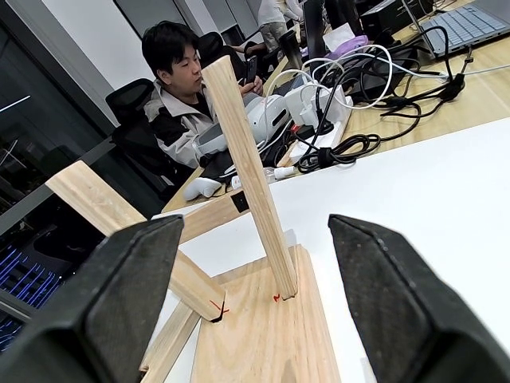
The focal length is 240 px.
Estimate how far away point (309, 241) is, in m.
0.32
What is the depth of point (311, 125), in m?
0.51
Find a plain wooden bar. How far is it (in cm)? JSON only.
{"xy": [218, 75], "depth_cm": 16.6}
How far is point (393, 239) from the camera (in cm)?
6.8
